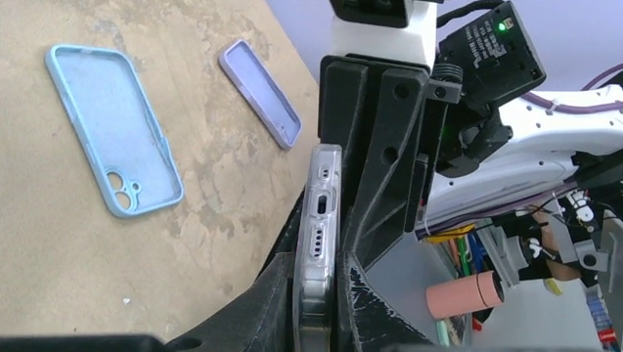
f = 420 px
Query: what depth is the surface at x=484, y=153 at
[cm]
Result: Close to 34.4 cm.
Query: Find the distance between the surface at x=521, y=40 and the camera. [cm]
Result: Roughly 25.1 cm.
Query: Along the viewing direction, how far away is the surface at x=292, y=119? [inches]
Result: The surface at x=292, y=119 sits about 24.8 in away.
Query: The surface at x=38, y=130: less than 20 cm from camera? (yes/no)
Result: no
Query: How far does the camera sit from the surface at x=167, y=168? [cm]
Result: The camera is 41.1 cm from the surface at x=167, y=168.
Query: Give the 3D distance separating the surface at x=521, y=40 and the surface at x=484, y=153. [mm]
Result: ~115 mm
